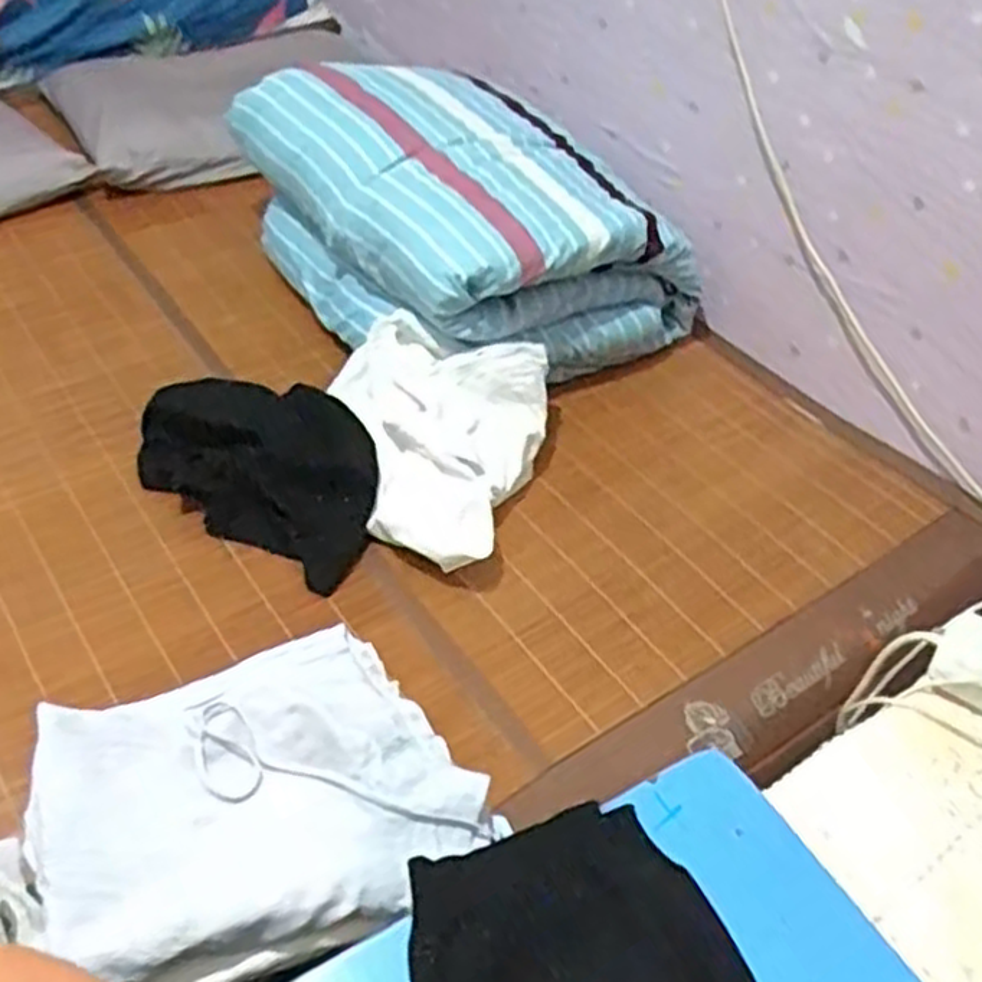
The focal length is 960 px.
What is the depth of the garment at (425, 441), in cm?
125.8
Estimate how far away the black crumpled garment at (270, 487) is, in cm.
126.1
